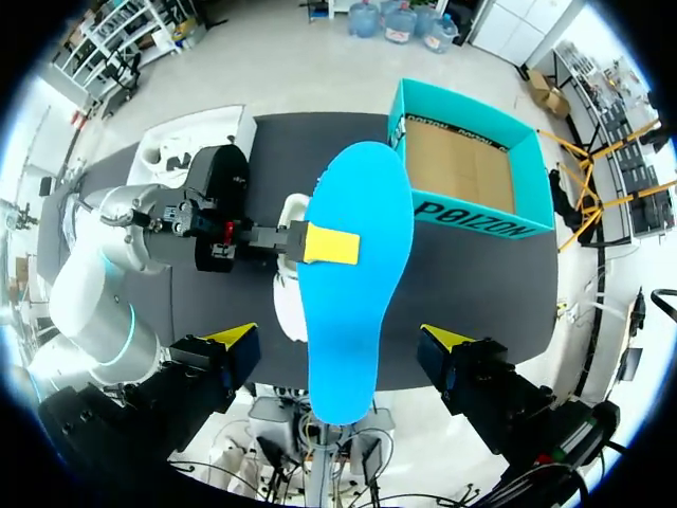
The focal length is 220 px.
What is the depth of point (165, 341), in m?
0.464
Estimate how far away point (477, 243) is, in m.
0.493
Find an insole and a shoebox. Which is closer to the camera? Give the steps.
Insole: at (361, 198), depth ≈ 17.3 cm
Shoebox: at (473, 159), depth ≈ 50.2 cm
Depths: 17.3 < 50.2
Closer: insole
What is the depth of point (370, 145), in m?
0.178
